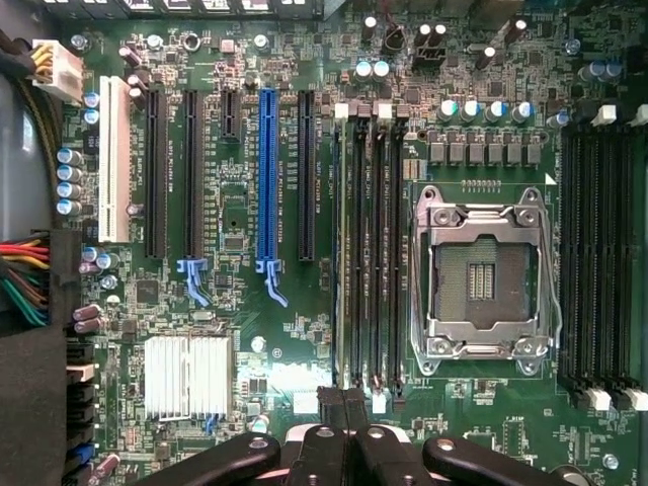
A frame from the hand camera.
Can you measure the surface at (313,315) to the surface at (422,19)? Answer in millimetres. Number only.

174

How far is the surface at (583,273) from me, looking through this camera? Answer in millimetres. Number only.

216

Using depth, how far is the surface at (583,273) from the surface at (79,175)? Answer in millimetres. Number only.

282

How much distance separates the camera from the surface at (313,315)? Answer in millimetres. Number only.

221

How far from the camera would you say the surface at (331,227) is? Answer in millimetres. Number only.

220

